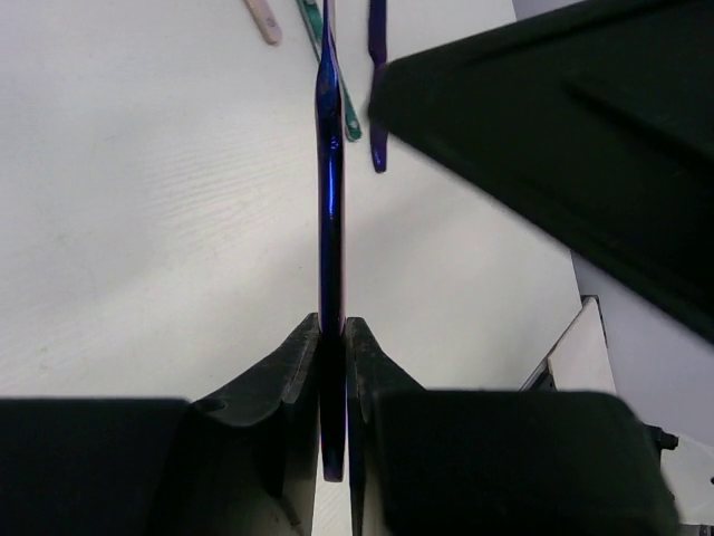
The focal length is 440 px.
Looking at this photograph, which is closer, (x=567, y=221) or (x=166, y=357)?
(x=567, y=221)

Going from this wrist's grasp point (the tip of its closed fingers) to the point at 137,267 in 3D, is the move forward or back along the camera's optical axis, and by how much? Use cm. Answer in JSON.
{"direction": "forward", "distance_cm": 8.2}

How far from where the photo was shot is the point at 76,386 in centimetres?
21.0

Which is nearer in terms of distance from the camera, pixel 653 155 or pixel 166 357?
pixel 653 155

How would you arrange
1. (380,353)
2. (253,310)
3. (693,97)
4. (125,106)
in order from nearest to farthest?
(693,97)
(380,353)
(125,106)
(253,310)

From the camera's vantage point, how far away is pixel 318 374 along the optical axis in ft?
0.376

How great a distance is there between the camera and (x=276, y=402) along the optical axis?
0.248 ft

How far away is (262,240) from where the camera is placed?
284 millimetres

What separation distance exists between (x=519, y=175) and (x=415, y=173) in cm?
32.4

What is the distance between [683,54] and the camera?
2.62 inches

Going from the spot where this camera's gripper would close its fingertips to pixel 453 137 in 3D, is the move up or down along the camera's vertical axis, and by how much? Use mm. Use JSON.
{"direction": "up", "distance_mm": 42}

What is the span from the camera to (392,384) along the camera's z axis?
86 millimetres

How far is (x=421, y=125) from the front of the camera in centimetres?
7.9

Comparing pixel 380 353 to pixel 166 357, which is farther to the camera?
pixel 166 357

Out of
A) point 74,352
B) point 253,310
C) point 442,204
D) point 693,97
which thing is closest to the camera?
point 693,97

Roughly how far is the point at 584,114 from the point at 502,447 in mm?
63

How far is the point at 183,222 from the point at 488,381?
1.127ft

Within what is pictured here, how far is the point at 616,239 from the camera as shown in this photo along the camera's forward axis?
0.075 metres

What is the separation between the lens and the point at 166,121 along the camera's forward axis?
24.5 cm

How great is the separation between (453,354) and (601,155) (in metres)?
0.360

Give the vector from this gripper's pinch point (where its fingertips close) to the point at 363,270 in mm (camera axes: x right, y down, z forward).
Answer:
(14, -20, 192)

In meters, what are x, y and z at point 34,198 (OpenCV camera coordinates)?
(-0.150, -0.036, 0.202)

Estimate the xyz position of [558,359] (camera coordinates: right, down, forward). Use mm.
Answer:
(268, 110, 565)

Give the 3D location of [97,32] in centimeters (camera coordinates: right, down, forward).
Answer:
(-13.2, -12.6, 22.4)

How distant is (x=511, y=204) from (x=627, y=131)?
0.070 feet

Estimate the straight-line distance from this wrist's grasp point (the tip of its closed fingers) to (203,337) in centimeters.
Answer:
13.4
